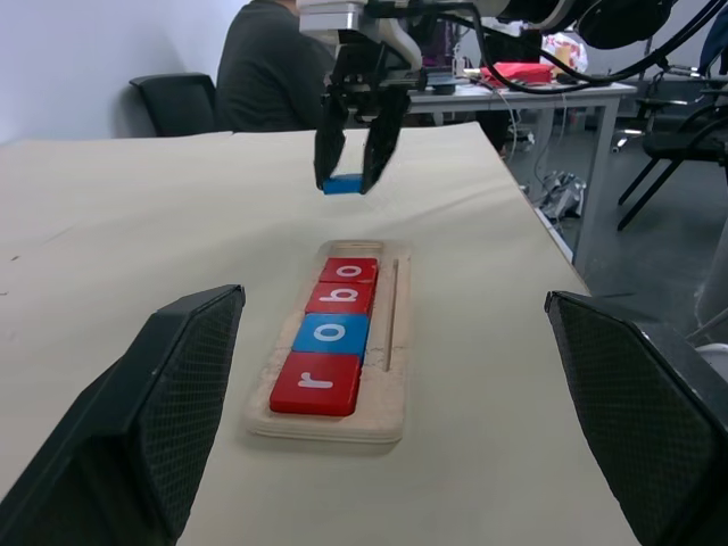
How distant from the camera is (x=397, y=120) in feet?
1.049

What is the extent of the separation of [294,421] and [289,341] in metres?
0.048

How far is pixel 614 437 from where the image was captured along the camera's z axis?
0.245 feet

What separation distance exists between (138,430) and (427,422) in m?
0.133

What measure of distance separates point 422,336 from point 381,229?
12.9 centimetres

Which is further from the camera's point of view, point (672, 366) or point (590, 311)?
point (590, 311)

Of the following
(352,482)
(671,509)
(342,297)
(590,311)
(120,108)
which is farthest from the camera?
(120,108)

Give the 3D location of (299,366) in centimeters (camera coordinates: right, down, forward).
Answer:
(-2.5, 3.6, 17.9)

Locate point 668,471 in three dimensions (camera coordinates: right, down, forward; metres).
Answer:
(0.044, 0.028, 0.063)

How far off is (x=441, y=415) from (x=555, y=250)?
172 millimetres

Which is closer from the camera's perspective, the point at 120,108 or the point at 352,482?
the point at 352,482

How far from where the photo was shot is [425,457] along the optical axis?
15.8 cm

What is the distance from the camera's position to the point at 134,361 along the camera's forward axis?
0.210ft

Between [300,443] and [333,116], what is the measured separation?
0.243m

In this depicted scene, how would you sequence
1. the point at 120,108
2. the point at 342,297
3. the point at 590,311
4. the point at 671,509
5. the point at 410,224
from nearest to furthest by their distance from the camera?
1. the point at 671,509
2. the point at 590,311
3. the point at 342,297
4. the point at 410,224
5. the point at 120,108

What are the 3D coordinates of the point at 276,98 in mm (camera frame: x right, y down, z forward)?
(-201, -417, 1034)

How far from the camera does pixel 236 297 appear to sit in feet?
0.319

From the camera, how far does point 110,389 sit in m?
0.060

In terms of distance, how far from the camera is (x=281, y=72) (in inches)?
38.82

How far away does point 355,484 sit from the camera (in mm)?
150

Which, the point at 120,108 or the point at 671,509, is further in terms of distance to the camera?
the point at 120,108

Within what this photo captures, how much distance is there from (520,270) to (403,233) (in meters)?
0.088

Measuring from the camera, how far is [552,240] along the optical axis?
31.2cm
